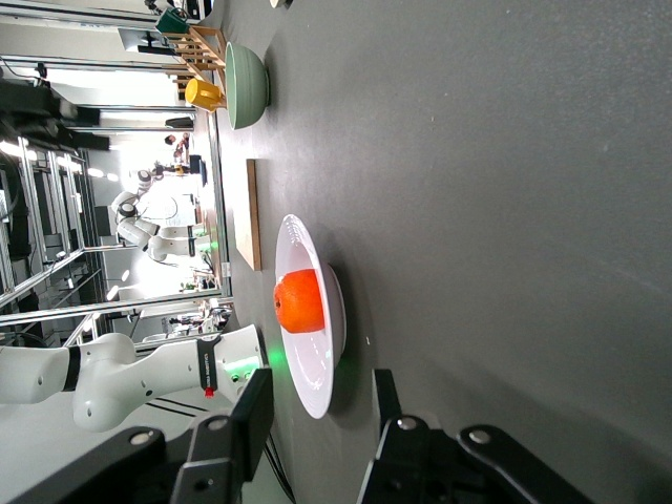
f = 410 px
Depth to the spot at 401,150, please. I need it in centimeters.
around 27.6 cm
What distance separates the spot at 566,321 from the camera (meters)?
around 0.165 m
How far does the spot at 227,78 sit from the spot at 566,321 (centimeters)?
around 69.0 cm
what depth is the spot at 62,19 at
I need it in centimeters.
around 132.8 cm
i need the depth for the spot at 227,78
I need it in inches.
around 27.5 in
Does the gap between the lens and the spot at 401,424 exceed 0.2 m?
no
